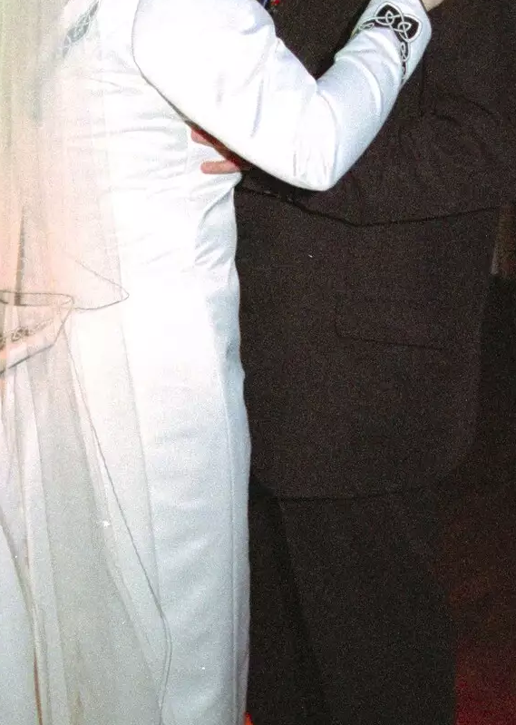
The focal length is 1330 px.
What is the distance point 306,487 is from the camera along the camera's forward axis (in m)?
1.90

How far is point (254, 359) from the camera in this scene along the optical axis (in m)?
1.94

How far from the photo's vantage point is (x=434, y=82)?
1.80m

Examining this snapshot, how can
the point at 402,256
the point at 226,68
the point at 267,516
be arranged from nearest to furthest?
the point at 226,68 → the point at 402,256 → the point at 267,516

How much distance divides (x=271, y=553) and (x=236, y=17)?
1064 millimetres

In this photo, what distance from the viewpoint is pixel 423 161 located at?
176 centimetres

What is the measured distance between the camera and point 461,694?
2.77m

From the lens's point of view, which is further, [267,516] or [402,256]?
[267,516]

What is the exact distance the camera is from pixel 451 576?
339 centimetres

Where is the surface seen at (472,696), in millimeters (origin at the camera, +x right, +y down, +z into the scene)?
(433, 673, 2760)

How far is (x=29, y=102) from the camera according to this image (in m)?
1.56

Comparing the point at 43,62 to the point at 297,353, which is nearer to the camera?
the point at 43,62

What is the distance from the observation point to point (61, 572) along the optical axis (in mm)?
1630

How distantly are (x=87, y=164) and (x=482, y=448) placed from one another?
121 inches

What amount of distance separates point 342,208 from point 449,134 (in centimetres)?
17

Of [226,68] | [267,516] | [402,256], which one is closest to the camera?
[226,68]

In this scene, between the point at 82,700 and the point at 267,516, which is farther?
the point at 267,516

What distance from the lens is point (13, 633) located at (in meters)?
1.68

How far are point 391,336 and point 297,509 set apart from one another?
0.97ft

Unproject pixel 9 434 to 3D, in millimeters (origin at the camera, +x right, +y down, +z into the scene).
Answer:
(-313, 90, 1670)

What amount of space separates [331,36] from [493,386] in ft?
11.5

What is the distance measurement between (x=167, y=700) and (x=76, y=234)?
2.02 feet

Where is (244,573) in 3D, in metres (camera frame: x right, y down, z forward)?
(-0.02, 0.29, 1.83)
